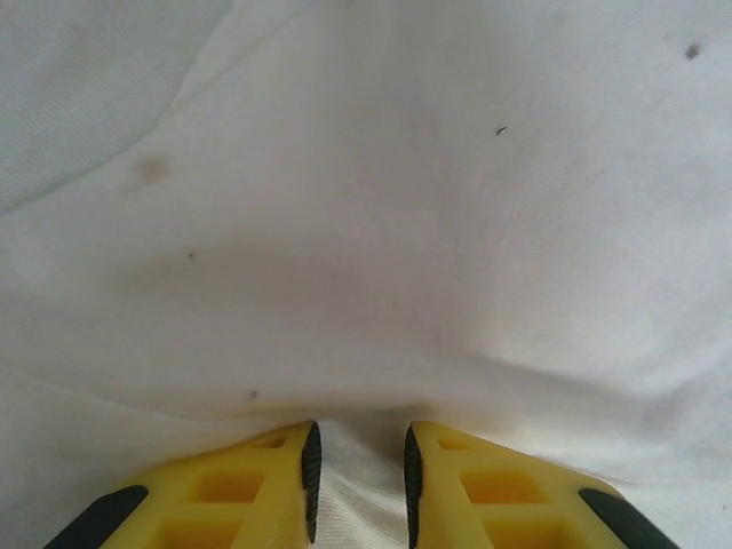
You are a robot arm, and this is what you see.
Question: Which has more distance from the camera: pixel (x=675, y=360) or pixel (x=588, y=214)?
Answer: pixel (x=675, y=360)

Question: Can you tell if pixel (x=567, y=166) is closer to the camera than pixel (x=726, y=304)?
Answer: yes

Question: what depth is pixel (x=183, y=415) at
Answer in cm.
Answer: 8.9 cm

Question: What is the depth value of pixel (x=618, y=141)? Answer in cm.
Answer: 10.6 cm

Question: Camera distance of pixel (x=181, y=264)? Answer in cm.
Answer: 8.2 cm

